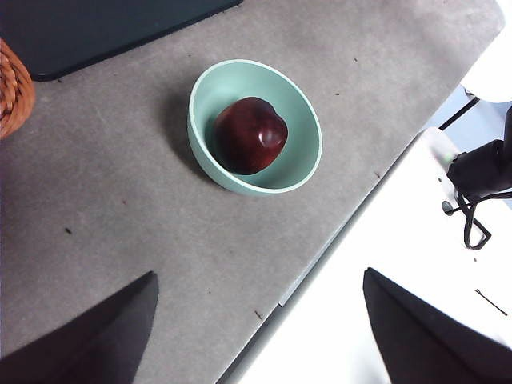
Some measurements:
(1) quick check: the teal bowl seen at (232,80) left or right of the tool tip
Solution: Confirmed: left.
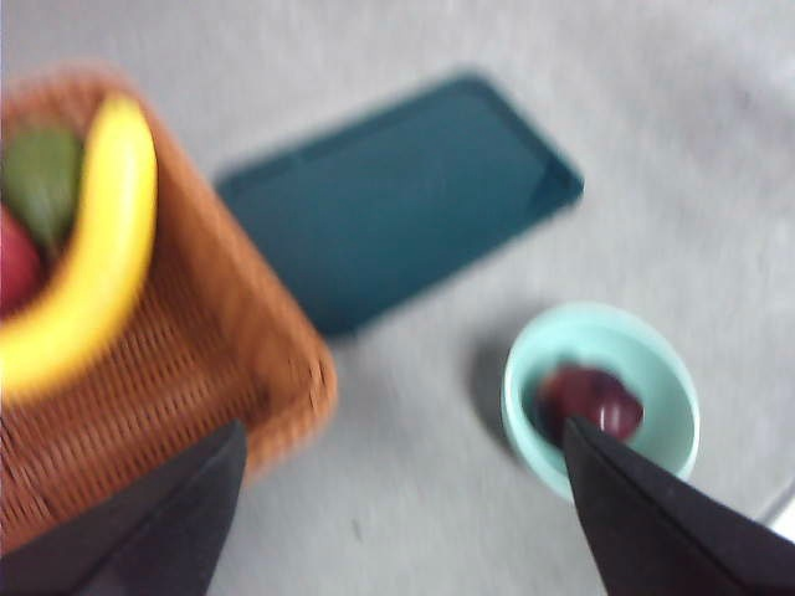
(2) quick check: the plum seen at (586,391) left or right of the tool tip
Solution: Confirmed: right.
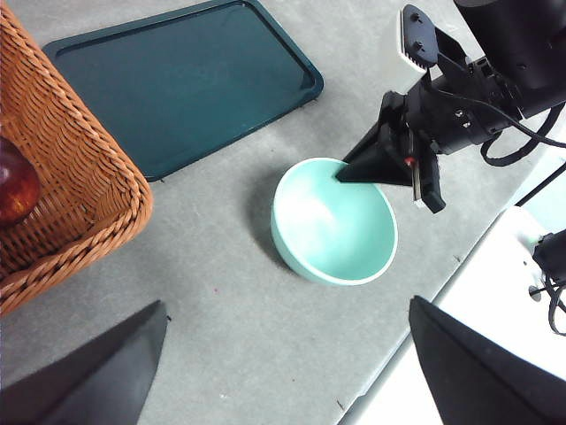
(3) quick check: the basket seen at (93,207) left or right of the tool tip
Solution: Confirmed: left.
